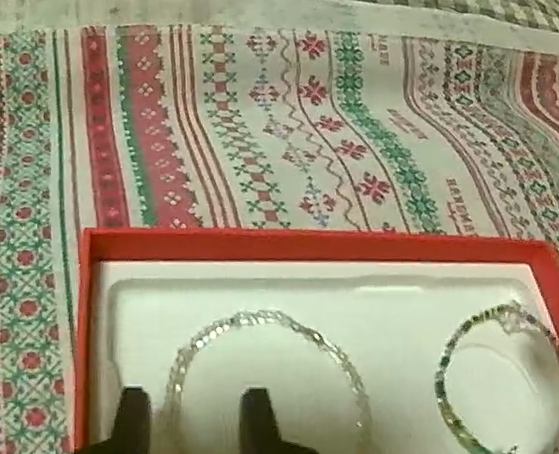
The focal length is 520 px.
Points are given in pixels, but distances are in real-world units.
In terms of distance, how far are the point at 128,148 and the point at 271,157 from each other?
0.072 m

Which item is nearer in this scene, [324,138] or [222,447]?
[222,447]

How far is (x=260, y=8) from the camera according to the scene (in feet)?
0.968

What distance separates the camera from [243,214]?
0.752 ft

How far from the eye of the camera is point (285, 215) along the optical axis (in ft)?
0.776

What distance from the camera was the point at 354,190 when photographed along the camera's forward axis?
0.831ft

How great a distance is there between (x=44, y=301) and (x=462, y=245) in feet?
0.526

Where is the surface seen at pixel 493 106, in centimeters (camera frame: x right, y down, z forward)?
(15.8, -8.9, 35.4)

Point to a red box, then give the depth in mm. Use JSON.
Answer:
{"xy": [299, 238], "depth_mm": 167}

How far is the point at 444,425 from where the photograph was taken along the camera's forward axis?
15.9cm

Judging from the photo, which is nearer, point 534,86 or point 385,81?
point 385,81

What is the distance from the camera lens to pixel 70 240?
20.1 cm

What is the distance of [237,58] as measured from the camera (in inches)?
11.16

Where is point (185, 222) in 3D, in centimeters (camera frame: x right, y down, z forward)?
(-4.0, -0.2, 22.0)

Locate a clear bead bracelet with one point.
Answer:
[257, 319]

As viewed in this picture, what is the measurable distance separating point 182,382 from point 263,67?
7.88 inches

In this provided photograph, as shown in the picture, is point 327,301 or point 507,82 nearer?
point 327,301

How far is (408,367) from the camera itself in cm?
16.9

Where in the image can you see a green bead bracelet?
(445, 374)

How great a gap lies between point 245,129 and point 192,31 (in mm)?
63
